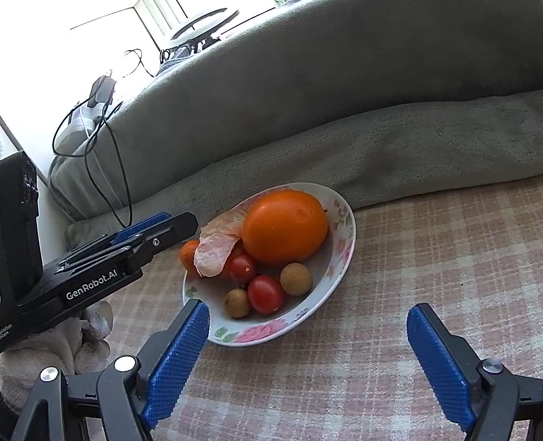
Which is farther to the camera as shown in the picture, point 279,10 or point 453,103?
point 279,10

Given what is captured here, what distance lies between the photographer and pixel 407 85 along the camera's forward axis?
230 millimetres

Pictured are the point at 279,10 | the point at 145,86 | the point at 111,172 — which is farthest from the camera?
the point at 111,172

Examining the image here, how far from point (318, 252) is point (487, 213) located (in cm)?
15.6

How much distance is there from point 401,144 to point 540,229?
0.147 m

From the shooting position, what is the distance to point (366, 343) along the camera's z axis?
0.188 meters

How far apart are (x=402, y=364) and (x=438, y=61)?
0.828ft

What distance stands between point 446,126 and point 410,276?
136 mm

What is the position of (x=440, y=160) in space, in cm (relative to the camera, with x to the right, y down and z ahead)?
(14.8, -5.4, 22.3)

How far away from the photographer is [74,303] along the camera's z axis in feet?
0.417

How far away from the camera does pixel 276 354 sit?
219mm

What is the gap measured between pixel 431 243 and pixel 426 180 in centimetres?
6.1

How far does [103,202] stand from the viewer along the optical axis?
0.476m

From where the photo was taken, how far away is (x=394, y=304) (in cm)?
19.8

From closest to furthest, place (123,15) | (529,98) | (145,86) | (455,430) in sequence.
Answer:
(455,430) < (529,98) < (145,86) < (123,15)

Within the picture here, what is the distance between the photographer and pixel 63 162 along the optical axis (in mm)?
446

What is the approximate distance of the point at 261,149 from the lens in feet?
1.033

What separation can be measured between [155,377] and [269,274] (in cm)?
19.0

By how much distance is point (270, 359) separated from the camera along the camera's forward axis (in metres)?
0.217

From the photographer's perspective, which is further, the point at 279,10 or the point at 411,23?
the point at 279,10

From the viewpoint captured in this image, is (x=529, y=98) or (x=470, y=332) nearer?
(x=470, y=332)

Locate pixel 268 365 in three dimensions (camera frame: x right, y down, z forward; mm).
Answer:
(-5, 116, 214)

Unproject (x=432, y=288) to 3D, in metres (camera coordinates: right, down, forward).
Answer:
(0.118, 0.050, 0.189)
